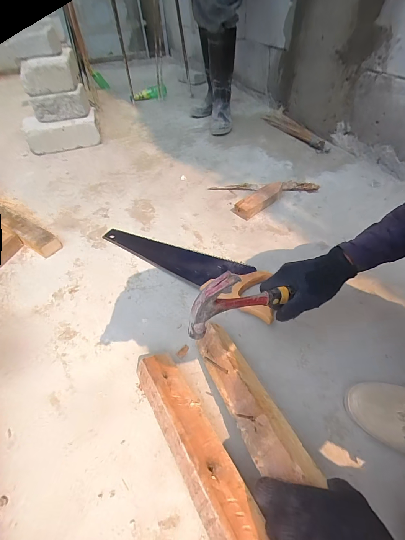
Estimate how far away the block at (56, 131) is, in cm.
121.4
